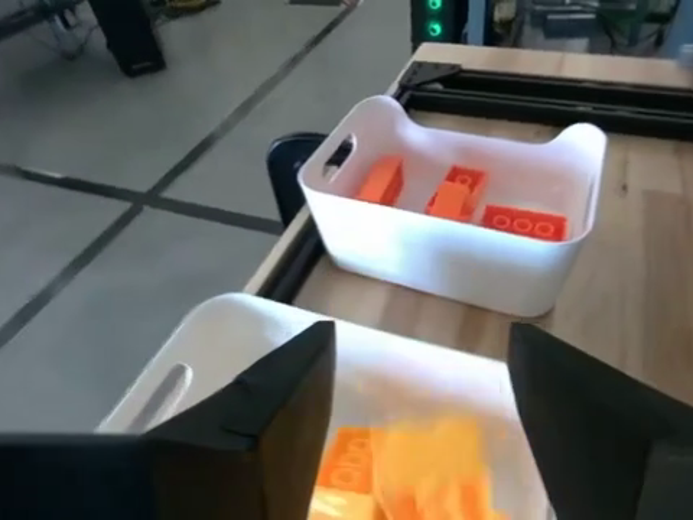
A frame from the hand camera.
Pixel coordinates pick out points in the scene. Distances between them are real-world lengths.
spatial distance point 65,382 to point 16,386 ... 0.14 metres
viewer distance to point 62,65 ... 3.14 metres
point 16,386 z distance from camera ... 1.40 metres
